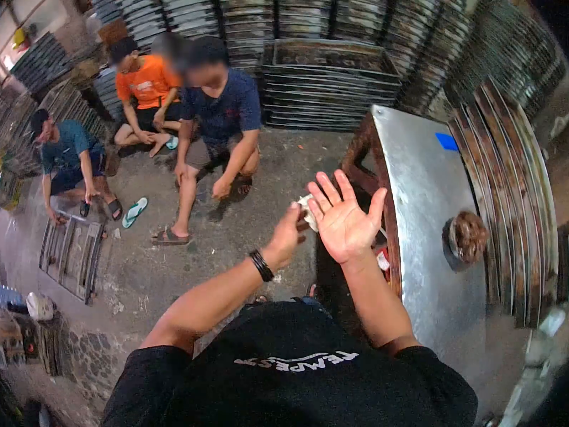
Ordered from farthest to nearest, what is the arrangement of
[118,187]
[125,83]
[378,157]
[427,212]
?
[118,187] > [125,83] > [378,157] > [427,212]

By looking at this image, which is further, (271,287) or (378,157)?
(271,287)

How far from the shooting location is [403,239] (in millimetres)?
569

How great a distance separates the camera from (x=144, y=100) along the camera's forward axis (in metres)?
1.145

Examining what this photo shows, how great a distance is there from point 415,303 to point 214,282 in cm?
53.5

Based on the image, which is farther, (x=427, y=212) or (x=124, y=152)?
(x=124, y=152)

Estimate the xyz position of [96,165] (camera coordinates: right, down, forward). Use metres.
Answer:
(-1.312, -0.337, 1.088)

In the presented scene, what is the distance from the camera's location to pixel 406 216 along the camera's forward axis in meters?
0.592

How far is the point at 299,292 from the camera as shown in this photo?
1.309 metres

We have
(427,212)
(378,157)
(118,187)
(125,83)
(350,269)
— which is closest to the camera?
(350,269)

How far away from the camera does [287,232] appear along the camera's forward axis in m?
0.381

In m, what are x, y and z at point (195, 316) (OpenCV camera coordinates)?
(-0.133, 0.158, 0.287)

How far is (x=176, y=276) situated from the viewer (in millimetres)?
1216

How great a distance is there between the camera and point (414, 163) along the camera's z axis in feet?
2.169

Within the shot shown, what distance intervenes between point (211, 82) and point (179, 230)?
2.986 feet

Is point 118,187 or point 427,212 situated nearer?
point 427,212

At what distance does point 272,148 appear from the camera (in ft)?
5.131

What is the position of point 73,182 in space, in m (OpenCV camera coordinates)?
(-1.520, -0.220, 1.010)

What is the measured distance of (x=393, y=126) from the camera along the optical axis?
705mm

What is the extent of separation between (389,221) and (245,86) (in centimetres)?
87.3

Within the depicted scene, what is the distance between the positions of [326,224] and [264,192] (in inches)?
45.60

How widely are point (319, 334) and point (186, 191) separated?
1.068 metres

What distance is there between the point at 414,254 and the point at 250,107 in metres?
0.923
